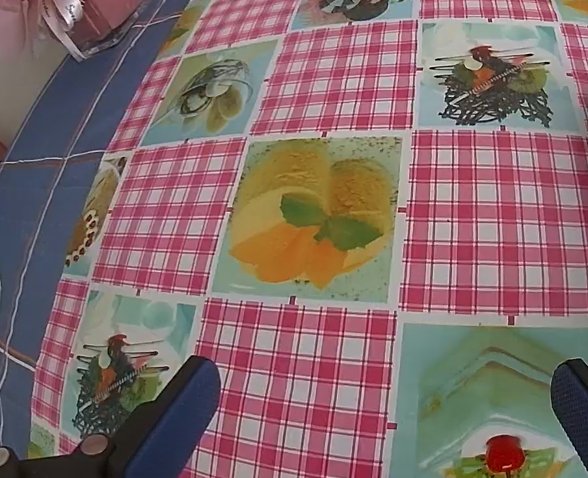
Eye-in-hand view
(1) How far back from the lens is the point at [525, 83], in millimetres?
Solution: 239mm from the camera.
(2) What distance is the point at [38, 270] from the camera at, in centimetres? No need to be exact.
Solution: About 34cm from the camera.
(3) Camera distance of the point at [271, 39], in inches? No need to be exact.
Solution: It's 14in away.
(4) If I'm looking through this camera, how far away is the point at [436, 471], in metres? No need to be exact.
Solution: It's 0.16m away.
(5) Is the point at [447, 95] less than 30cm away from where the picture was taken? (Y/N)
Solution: Y
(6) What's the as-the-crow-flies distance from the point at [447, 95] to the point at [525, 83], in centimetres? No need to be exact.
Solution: Roughly 6cm in a straight line.
